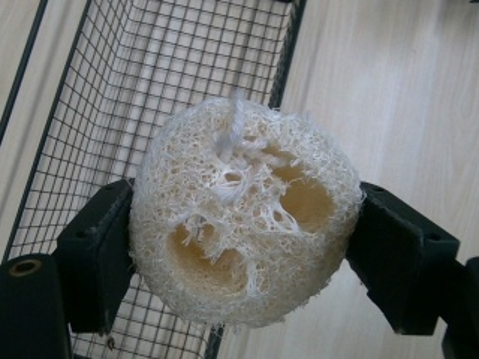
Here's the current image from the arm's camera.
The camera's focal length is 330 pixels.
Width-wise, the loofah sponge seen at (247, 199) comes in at 6 centimetres.
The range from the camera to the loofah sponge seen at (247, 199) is 8 centimetres.
